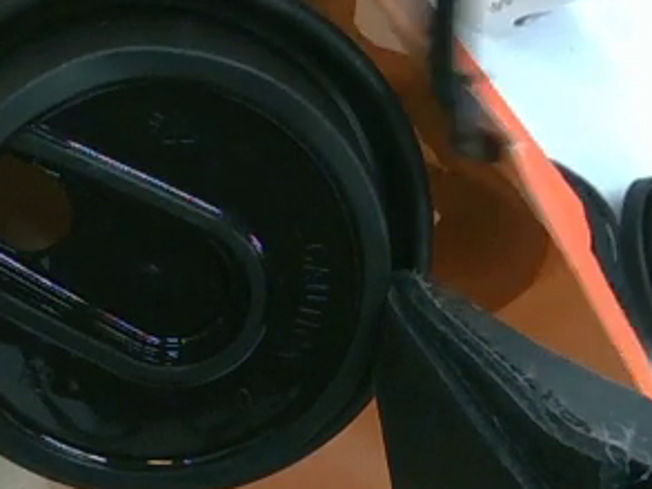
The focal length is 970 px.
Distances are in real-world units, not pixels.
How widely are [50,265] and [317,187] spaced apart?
39mm

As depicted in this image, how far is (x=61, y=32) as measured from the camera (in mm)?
128

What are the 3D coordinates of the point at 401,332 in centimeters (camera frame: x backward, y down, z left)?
(-13.1, 1.1, -0.9)

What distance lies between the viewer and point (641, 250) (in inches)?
18.26

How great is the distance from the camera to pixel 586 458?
0.081 m

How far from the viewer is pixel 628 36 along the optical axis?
55.2cm

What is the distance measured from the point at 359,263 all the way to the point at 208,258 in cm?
2.1

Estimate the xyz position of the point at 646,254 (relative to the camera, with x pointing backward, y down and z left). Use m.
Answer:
(-0.465, 0.003, -0.141)

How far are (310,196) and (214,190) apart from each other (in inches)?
0.52

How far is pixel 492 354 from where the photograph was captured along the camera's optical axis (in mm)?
108

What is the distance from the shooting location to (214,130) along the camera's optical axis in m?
0.130

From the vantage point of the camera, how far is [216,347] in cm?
13.8

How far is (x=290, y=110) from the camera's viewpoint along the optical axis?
0.128m

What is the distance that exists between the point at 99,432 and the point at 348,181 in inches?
2.09

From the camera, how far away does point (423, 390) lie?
123 mm

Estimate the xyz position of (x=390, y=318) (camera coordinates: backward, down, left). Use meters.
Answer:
(-0.140, 0.010, -0.008)
